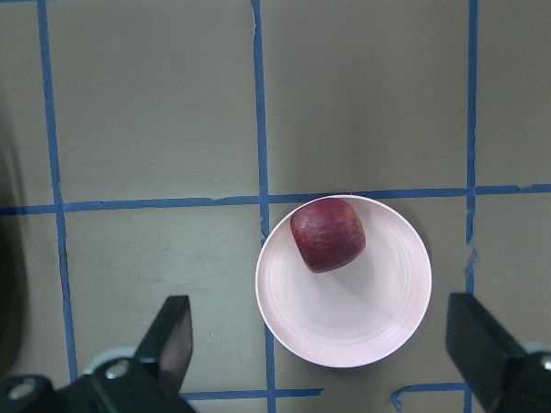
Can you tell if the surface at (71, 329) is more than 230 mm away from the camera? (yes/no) yes
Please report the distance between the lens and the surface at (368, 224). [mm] 487 mm
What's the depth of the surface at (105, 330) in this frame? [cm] 52.0 cm
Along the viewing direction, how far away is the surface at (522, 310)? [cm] 50.3 cm
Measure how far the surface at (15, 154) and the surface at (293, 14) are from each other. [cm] 35.6 cm
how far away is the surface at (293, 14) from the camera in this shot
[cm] 47.3 cm
